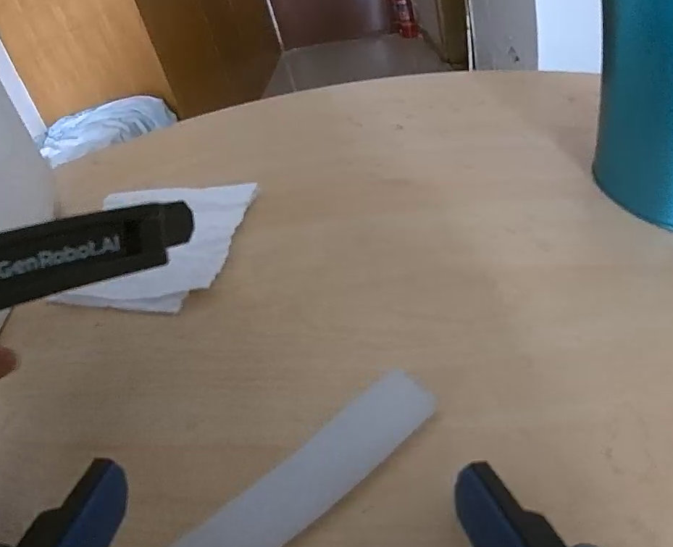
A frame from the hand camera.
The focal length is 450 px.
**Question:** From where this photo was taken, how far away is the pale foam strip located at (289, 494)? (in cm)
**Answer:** 12.4

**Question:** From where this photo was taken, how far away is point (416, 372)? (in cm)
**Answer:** 15.6

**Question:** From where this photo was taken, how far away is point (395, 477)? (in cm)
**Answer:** 12.8

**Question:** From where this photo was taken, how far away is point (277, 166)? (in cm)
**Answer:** 29.1

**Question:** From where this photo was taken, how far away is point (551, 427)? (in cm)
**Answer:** 13.0

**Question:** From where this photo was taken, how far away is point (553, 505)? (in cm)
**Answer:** 11.1

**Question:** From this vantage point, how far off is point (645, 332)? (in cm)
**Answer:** 15.0

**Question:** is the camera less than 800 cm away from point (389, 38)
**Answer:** Yes

